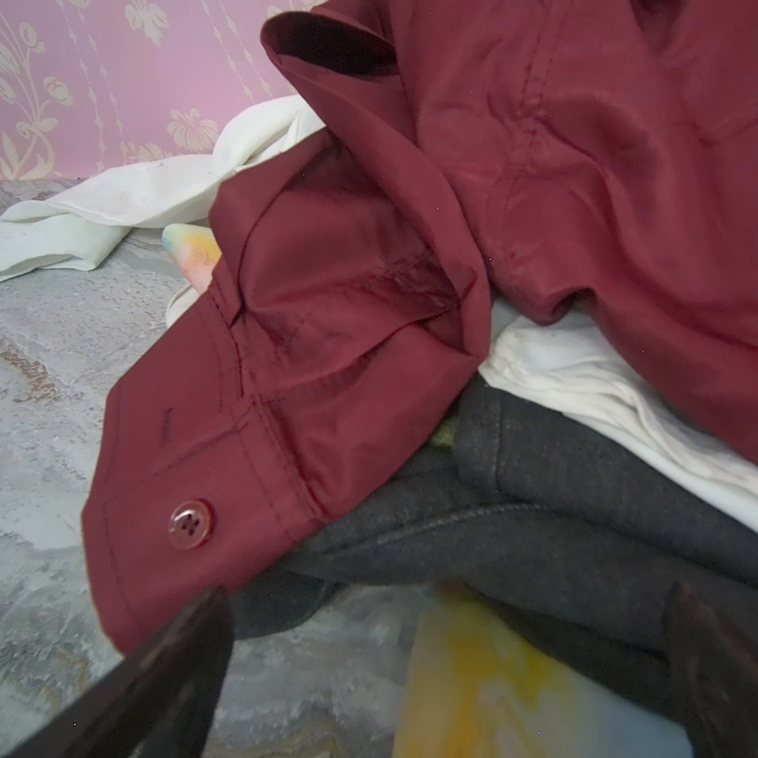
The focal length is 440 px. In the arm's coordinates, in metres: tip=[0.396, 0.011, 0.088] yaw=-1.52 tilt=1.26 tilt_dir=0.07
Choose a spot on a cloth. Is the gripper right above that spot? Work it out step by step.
Cloth: pixel (676, 181)
Where the gripper would land: (449, 663)
Offset right in the image ≈ 0.074 m
Offset up in the image ≈ 0.094 m
Image right, in the arm's axes = (cos(yaw), sin(yaw)) = (cos(-1.52), sin(-1.52)) = (0.051, -0.999)
Image up, in the arm's axes = (-sin(yaw), cos(yaw)) = (0.999, 0.051)
Move = offset right · image right + offset up · image up = 0.074 · (0.051, -0.999) + 0.094 · (0.999, 0.051) = (0.098, -0.069) m
Target = tip + move = (0.396, 0.011) + (0.098, -0.069) = (0.494, -0.058) m
Length of the move = √(0.098² + (-0.069)²) = 0.120 m
Lined up (within 0.02 m)? 0.120 ≥ 0.02, so no
